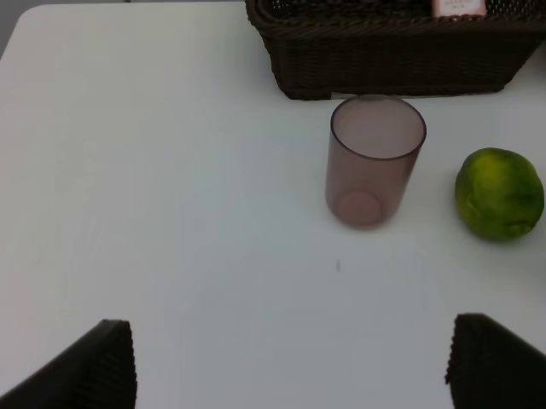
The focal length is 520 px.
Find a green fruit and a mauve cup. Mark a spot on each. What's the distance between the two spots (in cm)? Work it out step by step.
Green fruit: at (499, 191), depth ≈ 39.9 cm
Mauve cup: at (378, 134), depth ≈ 39.4 cm
Difference in the image plane ≈ 10.3 cm
Depth difference = 39.9 − 39.4 = 0.5 cm
Straight-line distance = √(difference in the image plane² + depth difference²) = √(10.3² + 0.5²) = 10.3 cm
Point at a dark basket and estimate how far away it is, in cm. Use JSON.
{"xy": [328, 47], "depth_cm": 46.5}
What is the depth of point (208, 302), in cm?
39.6
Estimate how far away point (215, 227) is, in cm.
43.8
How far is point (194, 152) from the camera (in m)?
0.490
